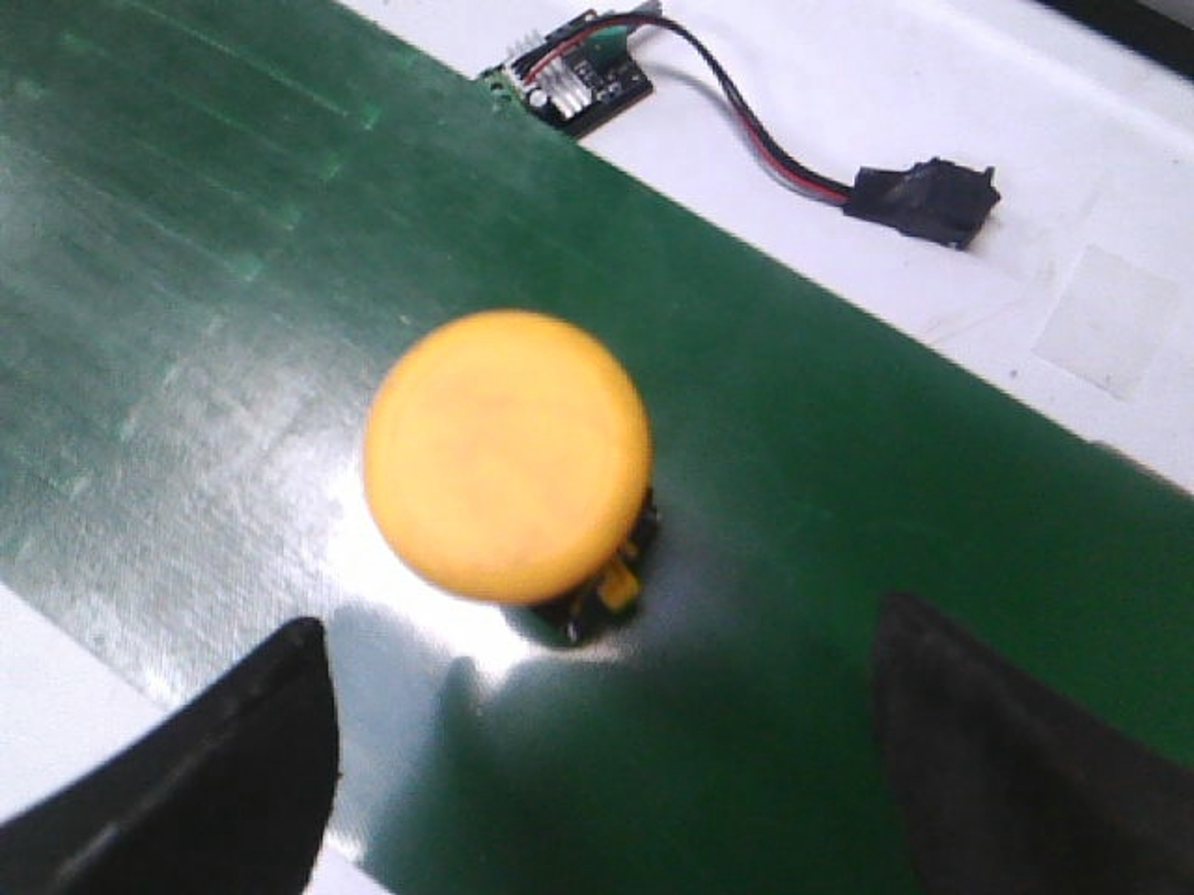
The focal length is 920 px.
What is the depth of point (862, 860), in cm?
17.0
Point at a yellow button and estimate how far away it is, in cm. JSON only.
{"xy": [508, 437], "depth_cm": 12.5}
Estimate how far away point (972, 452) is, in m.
0.19
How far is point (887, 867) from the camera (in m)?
0.17
